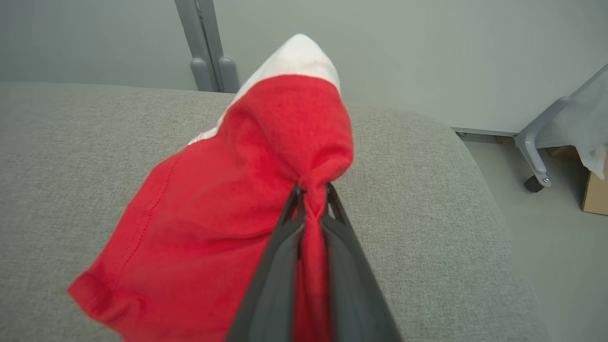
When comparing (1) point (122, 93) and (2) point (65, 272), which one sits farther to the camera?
(1) point (122, 93)

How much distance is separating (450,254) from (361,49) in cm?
44.6

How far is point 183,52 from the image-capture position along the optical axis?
50.7 cm

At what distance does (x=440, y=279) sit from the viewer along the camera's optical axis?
0.20m

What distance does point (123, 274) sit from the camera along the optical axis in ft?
0.48

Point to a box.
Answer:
(596,193)

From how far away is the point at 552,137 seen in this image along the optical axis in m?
0.69

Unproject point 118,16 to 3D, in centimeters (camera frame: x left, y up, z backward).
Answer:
(36.0, 29.5, -43.5)

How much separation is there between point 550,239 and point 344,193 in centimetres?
81.9

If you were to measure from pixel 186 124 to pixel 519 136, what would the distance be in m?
0.98

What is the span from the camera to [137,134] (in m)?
0.24

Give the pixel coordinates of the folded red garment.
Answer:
(228,189)

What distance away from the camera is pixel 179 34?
0.47m

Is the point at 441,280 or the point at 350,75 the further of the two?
the point at 350,75

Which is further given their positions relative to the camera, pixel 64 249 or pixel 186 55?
pixel 186 55

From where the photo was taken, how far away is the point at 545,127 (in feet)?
2.29

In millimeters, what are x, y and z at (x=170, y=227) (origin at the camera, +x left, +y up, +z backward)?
(84, -37, -147)

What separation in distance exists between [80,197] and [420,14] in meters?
0.57

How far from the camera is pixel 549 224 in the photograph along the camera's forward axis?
67.3cm
